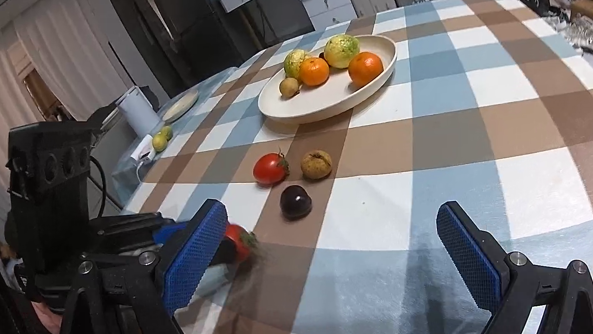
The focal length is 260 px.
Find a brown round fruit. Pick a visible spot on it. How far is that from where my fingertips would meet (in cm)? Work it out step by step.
Where the fingertips would meet: at (333, 204), depth: about 12.9 cm
Brown round fruit: at (315, 164), depth: about 21.7 cm
Forward = object depth - fingertip depth = 21.7 - 12.9 = 8.8 cm
Right of the fingertips: about -1.4 cm
Down from the fingertips: about -1.0 cm
Straight-line distance = sqrt(forward^2 + right^2 + down^2) = sqrt(8.8^2 + (-1.4)^2 + (-1.0)^2) = 9.0 cm
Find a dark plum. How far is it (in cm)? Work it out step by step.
Location: (295, 201)
Opposite edges: (291, 185), (299, 219)
Size in pixels = sqrt((299 - 291)^2 + (219 - 185)^2) = 35 px
Actual size: about 2.9 cm
Distance = focal length * actual size / size in pixels = 260 * 2.9 / 35 = 21.5 cm
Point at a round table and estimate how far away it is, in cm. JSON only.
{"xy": [507, 116], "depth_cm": 19.0}
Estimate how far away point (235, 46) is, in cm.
214.2
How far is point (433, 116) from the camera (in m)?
0.231
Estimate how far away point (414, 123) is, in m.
0.235
